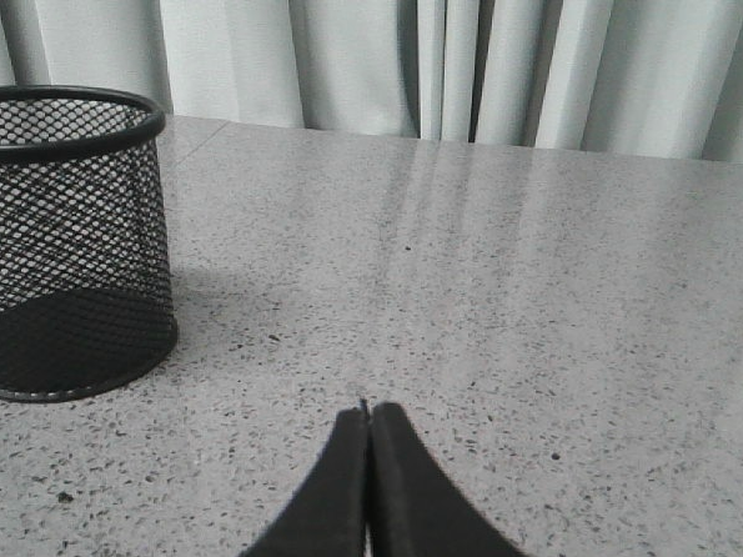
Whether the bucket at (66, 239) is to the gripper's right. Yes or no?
No
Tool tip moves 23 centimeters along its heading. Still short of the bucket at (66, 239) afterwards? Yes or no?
No
